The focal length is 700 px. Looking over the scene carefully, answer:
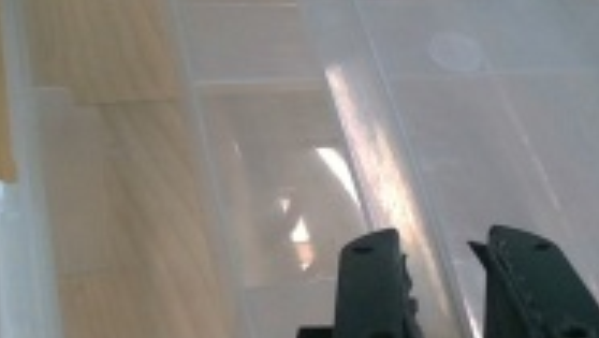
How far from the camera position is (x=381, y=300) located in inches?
3.37

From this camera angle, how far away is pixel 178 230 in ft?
1.03

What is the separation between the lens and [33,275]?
182mm

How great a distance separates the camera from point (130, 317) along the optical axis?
0.28 meters

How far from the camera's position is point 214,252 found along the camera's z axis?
0.31 metres

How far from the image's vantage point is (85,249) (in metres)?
0.30

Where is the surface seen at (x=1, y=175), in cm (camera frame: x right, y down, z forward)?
(-12.6, 0.4, 31.8)

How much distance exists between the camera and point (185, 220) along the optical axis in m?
0.32

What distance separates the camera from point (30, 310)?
177 mm

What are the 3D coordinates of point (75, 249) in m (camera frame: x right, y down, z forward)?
(-0.091, 0.034, 0.301)

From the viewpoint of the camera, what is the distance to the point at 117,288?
0.29m
